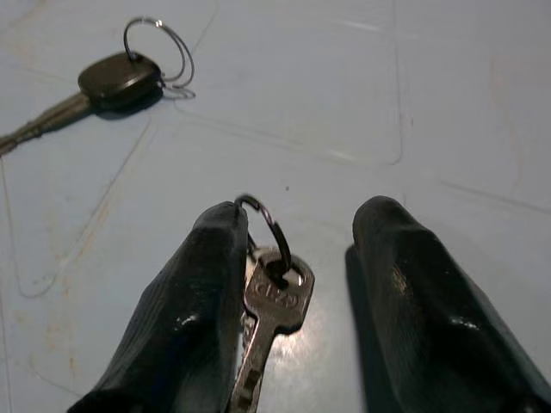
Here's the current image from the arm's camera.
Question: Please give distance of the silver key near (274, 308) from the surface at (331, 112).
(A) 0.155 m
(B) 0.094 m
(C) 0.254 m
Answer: (B)

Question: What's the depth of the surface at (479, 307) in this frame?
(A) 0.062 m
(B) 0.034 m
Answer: (A)

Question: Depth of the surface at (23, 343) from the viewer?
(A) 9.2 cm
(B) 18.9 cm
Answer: (A)

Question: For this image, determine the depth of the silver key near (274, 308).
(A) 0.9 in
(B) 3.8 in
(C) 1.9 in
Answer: (B)

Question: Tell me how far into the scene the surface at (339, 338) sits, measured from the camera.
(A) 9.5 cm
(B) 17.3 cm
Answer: (A)

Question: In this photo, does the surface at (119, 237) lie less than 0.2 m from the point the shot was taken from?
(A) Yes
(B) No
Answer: (A)

